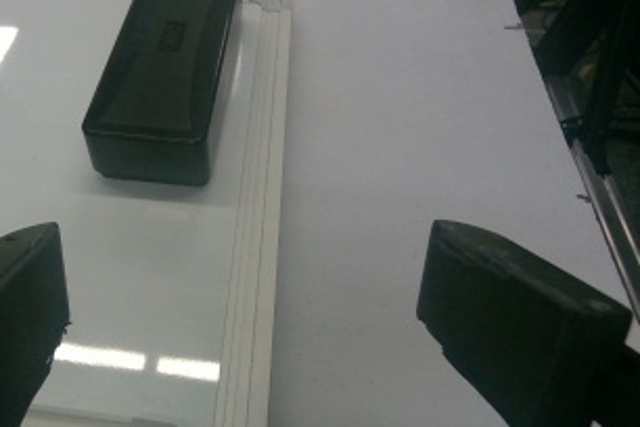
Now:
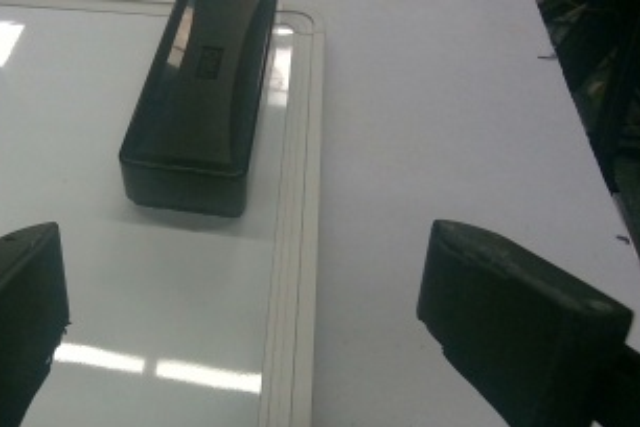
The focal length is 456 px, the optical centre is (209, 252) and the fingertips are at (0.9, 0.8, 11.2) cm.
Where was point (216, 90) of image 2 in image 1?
[177, 62]
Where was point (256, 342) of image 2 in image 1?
[217, 309]
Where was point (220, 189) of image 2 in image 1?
[183, 157]
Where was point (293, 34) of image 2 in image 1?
[260, 11]
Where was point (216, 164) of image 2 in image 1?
[177, 131]
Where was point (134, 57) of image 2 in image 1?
[102, 43]
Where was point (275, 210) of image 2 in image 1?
[239, 181]
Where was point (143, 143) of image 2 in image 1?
[106, 113]
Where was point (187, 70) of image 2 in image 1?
[149, 44]
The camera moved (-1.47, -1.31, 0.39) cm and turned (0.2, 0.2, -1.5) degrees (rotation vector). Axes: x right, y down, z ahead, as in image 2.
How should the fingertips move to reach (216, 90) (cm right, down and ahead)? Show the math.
Same point in image 1: (177, 62)
Lens distortion: small
Corrected for the turn = (177, 62) rotated by (-0.2, -0.2, 1.5) degrees = (180, 63)
Disparity in x = 180 - 216 = -36 px
Pixels from centre = 180 - 209 = -29 px
Depth = (focal length × move right - pixels from centre × move ahead) / disparity = (456 × (-1.47) - (-29) × 0.39) / (-36) = (-670.32 - (-11.31)) / (-36) = -659.01 / (-36) = 18.3 cm
Right of the camera = (x - centre x) × depth / focal length = (216 - 209) × 18.3 / 456 = 0.3 cm
Down from the camera = (y - centre y) × depth / focal length = (90 - 252) × 18.3 / 456 = -6.5 cm
From the fingertips = (right, down, depth) - fingertips = (0.3, -6.5, 18.3) - (0.9, 0.8, 11.2) = (-0.6, -7.3, 7.1) cm
Between the fingers? no
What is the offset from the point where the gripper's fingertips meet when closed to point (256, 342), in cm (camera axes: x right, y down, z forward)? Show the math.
Same point in image 1: (217, 309)
Lens distortion: small
Corrected for the turn = (217, 309) rotated by (-0.2, -0.2, 1.5) degrees = (214, 311)
Disparity in x = 214 - 256 = -42 px
Pixels from centre = 214 - 209 = 5 px
Depth = (focal length × move right - pixels from centre × move ahead) / disparity = (456 × (-1.47) - 5 × 0.39) / (-42) = (-670.32 - 1.95) / (-42) = -672.27 / (-42) = 16.0 cm
Right of the camera = (x - centre x) × depth / focal length = (256 - 209) × 16.0 / 456 = 1.6 cm
Down from the camera = (y - centre y) × depth / focal length = (342 - 252) × 16.0 / 456 = 3.2 cm
From the fingertips = (right, down, depth) - fingertips = (1.6, 3.2, 16.0) - (0.9, 0.8, 11.2) = (0.7, 2.4, 4.8) cm
Between the fingers? no
